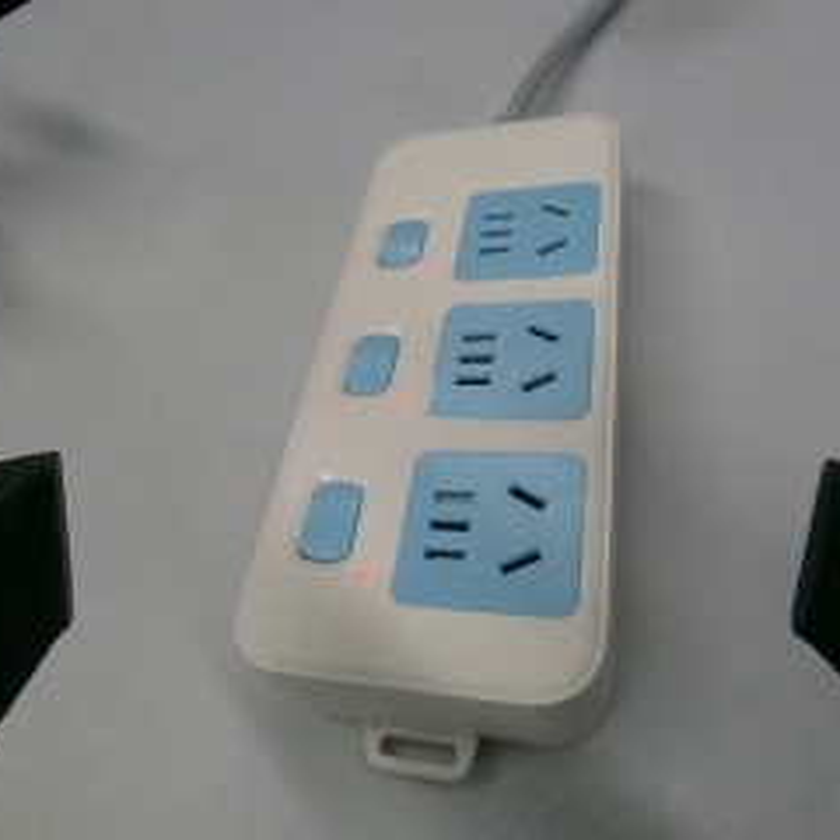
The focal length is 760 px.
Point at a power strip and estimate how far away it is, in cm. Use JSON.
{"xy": [421, 617], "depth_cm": 13.9}
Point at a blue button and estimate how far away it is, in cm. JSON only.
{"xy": [334, 505], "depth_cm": 15.9}
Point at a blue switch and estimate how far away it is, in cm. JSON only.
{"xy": [376, 348], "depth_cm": 18.3}
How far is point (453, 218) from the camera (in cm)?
20.3
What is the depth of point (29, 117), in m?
0.40
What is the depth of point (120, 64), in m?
0.41
